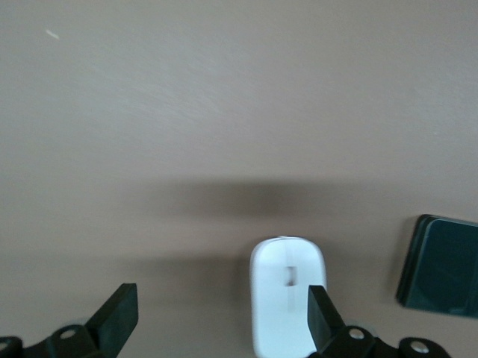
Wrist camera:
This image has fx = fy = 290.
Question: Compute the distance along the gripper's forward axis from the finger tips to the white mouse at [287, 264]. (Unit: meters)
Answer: 0.07 meters

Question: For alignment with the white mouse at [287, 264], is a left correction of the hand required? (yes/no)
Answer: No

